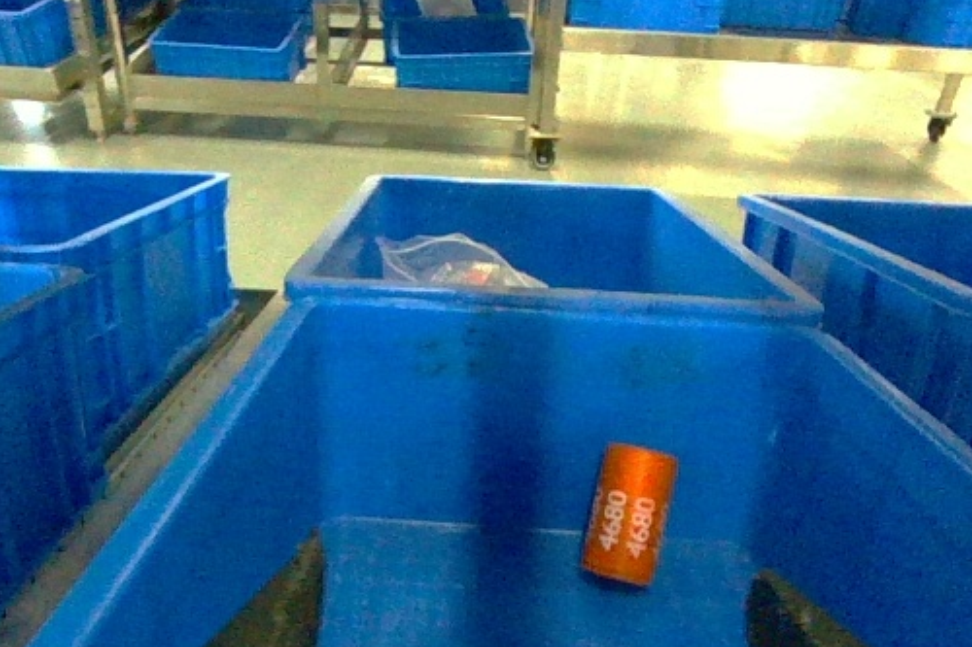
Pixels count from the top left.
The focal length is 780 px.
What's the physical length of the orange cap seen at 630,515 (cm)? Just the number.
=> 8
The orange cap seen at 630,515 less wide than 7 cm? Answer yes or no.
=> Yes.
